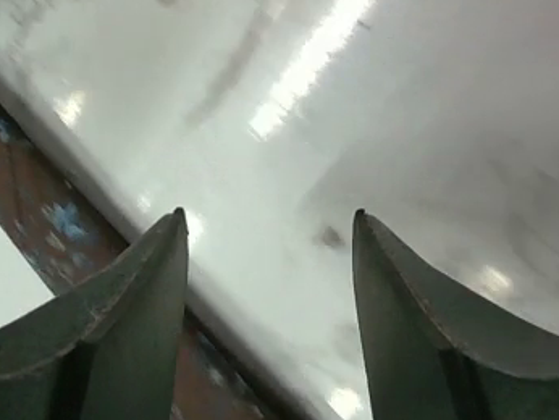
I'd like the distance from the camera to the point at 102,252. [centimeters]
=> 21.6 cm from the camera.
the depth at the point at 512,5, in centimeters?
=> I'd say 13.4 cm.
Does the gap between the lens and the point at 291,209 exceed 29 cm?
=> No.
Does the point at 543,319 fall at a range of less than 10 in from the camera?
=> Yes.
